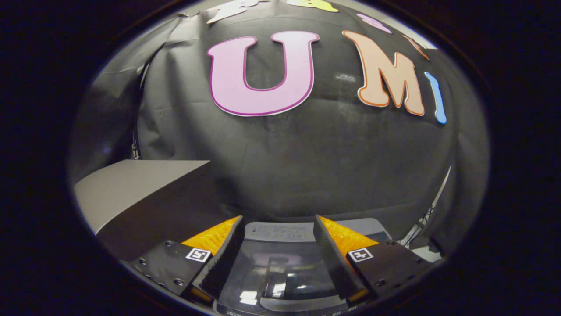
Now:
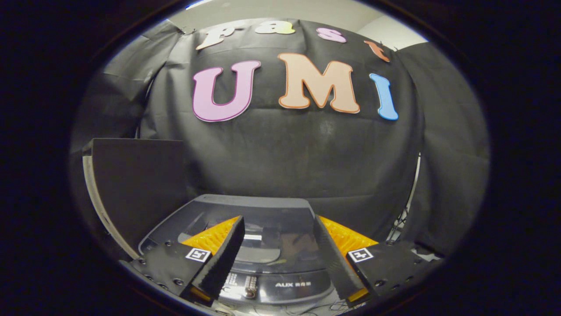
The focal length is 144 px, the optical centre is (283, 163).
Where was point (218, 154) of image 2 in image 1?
[264, 165]
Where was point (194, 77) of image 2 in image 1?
[210, 52]
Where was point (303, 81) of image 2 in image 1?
[380, 71]
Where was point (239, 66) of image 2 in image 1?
[284, 37]
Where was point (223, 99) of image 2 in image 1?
[264, 81]
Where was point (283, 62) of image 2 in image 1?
[351, 42]
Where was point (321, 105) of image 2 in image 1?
[398, 104]
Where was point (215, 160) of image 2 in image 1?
[258, 173]
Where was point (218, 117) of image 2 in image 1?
[261, 110]
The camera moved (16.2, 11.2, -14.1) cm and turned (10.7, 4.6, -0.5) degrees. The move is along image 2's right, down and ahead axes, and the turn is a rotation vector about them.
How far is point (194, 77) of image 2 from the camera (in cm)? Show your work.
Same point in image 1: (210, 52)
Lens distortion: too large to triangulate
Estimated depth ~ 43.6 cm
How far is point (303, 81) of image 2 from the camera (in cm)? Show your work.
Same point in image 1: (380, 71)
Lens distortion: too large to triangulate
Estimated depth ~ 44.0 cm
